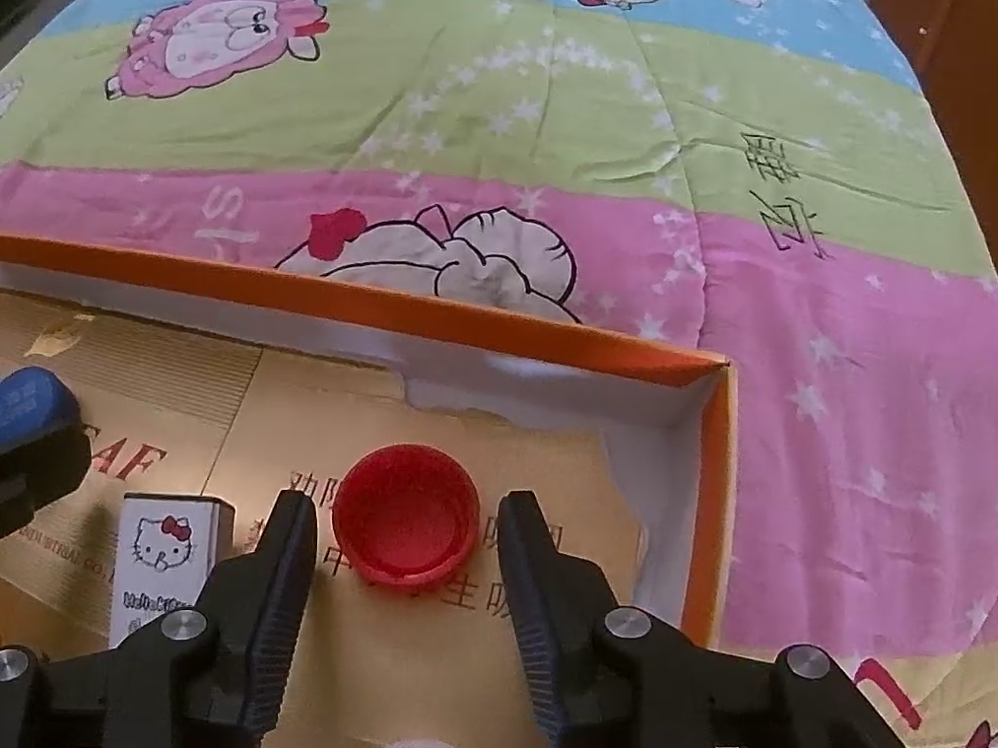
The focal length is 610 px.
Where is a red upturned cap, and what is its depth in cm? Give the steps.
Position in the image: (406, 514)
Endpoints: (393, 444), (419, 591)
Apparent size = sqrt((419 - 393)^2 + (591 - 444)^2) = 149 px
Physical size: about 3.0 cm
Distance = focal length * physical size / apparent size = 610 * 3.0 / 149 = 12.3 cm
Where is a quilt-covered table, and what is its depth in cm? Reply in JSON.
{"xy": [522, 89], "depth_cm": 21.0}
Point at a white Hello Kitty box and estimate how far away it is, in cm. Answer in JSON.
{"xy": [163, 564], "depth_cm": 11.3}
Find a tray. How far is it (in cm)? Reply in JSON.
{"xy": [325, 306], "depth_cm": 13.5}
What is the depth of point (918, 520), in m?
0.118
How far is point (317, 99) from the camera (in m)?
0.219
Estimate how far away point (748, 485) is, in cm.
13.0
